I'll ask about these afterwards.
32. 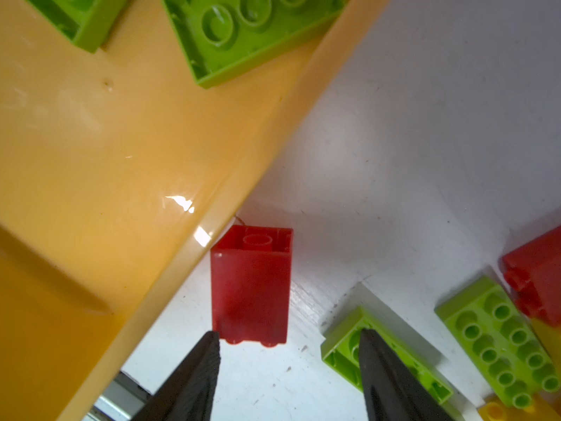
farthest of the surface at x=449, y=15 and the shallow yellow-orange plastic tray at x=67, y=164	the shallow yellow-orange plastic tray at x=67, y=164
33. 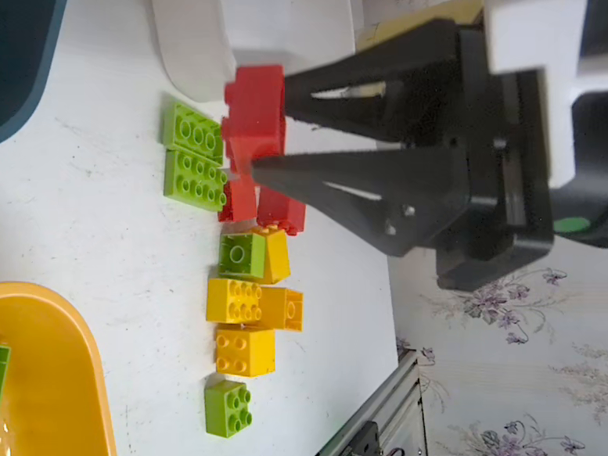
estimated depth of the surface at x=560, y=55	16.3cm
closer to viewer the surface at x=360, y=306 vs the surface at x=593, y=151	the surface at x=593, y=151
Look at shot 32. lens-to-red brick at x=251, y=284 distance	9.6cm
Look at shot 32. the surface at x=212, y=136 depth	11.1cm
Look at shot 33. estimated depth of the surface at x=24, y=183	26.2cm
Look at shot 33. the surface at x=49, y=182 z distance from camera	27.8cm
